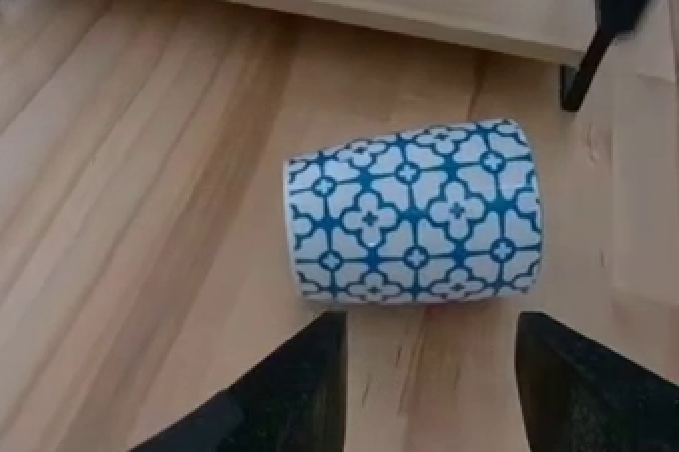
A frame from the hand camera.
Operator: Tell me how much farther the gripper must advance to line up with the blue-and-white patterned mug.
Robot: 156 mm
